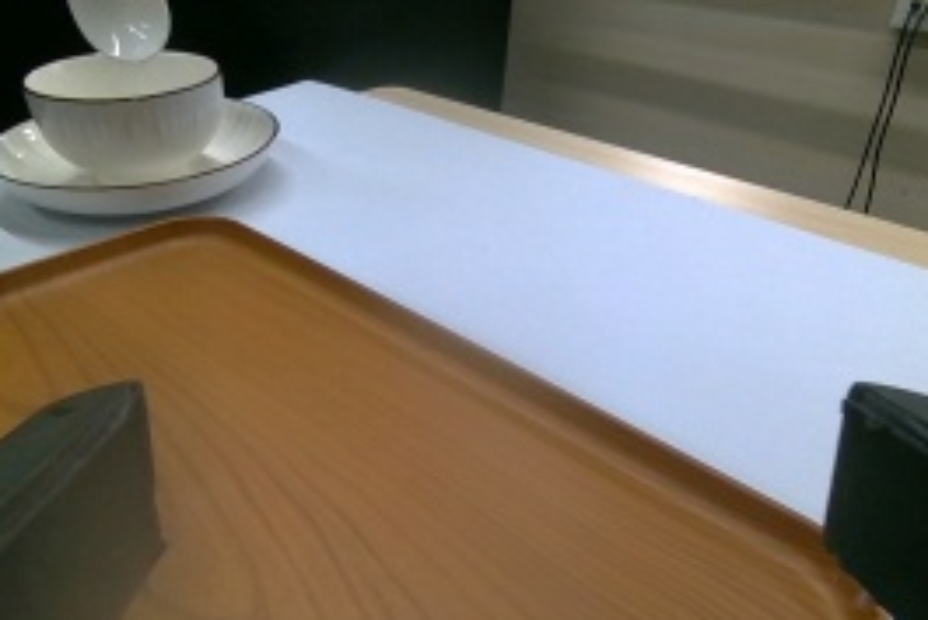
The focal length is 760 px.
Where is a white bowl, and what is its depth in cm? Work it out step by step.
Location: (127, 113)
Endpoints: (33, 117), (218, 117)
Size in the image = 218 − 33 = 185 px
Physical size ≈ 10.2 cm
Depth = focal length × physical size ÷ size in the image = 760 × 10.2 ÷ 185 = 41.9 cm
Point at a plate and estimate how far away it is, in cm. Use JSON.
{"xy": [40, 176], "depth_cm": 45.9}
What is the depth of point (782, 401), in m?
0.30
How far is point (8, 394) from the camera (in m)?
0.30
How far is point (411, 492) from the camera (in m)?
0.26
